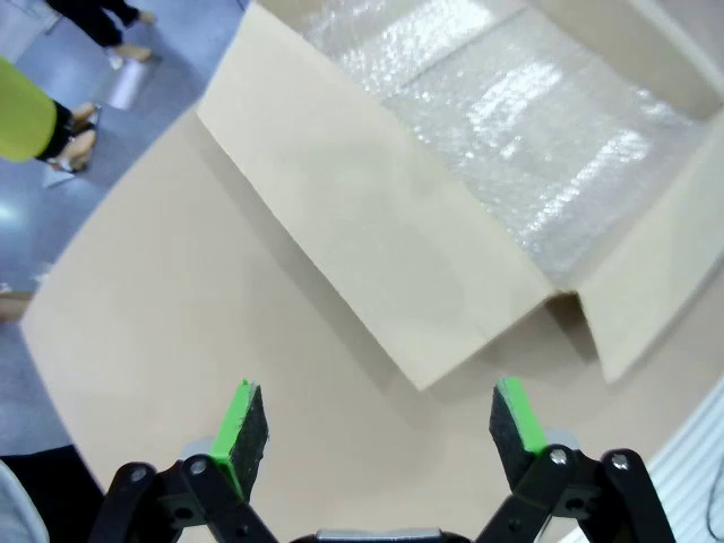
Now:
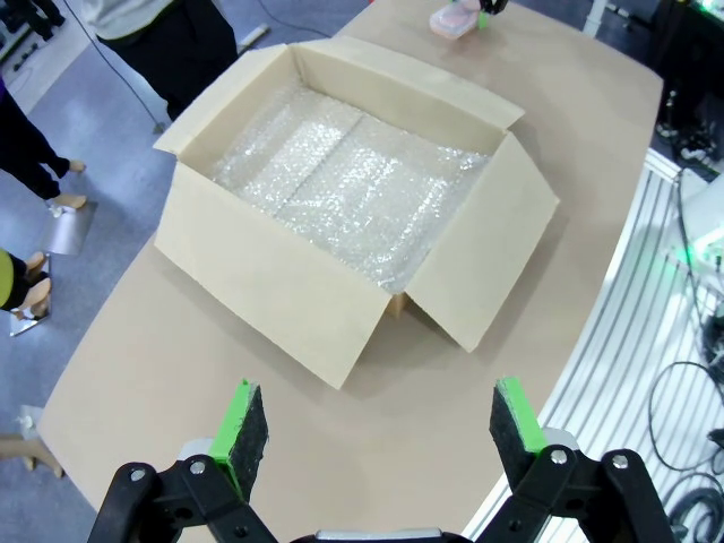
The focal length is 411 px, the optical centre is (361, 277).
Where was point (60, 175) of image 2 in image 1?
[126, 25]
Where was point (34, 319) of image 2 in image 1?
[71, 172]
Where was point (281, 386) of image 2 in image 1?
[336, 352]
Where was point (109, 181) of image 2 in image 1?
[179, 36]
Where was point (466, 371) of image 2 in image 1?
[587, 399]
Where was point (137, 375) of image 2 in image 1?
[142, 286]
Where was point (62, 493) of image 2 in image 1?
hidden
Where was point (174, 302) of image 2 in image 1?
[209, 197]
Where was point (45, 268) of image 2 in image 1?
[93, 120]
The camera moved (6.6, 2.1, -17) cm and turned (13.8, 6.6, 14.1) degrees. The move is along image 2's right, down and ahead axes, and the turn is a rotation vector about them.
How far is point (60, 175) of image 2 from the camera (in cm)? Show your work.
Match in image 1: (126, 25)
Lens distortion: too large to triangulate
Estimated depth ≈ 174.1 cm
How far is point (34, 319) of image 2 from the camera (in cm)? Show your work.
Match in image 1: (71, 172)
Lens distortion: too large to triangulate
Estimated depth ≈ 153.0 cm
